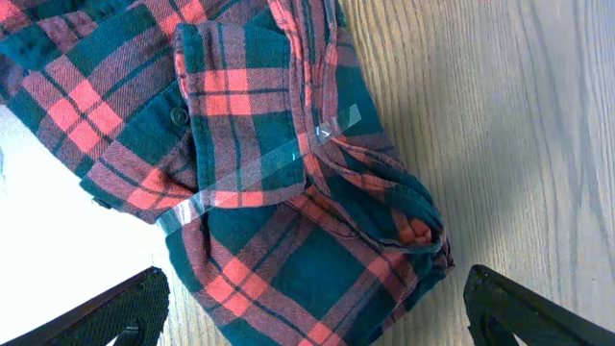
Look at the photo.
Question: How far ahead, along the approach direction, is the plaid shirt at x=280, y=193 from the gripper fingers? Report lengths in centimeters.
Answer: 9.9

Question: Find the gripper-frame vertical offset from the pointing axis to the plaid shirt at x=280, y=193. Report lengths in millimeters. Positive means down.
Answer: 24

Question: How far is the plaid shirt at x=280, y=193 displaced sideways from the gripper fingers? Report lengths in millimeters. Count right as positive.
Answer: -18

